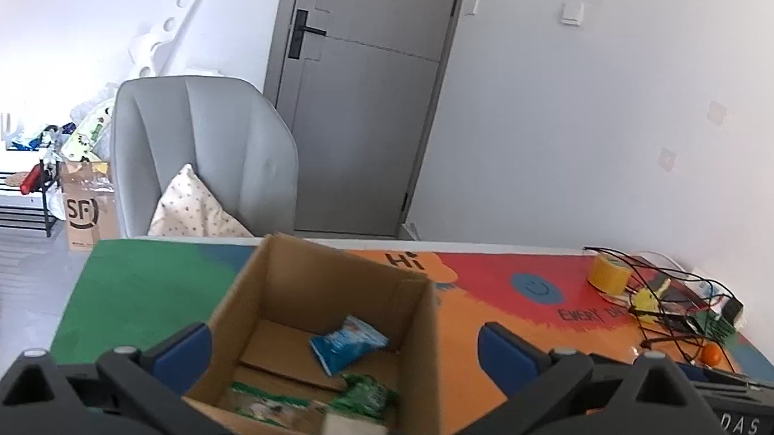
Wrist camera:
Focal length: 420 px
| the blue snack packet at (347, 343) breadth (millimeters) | 36 |
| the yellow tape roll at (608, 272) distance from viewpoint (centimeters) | 63.5 |
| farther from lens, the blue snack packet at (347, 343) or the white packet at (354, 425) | blue snack packet |
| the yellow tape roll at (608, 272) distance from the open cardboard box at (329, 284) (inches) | 21.5 |
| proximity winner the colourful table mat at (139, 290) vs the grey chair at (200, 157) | colourful table mat |
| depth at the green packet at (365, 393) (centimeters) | 31.1 |
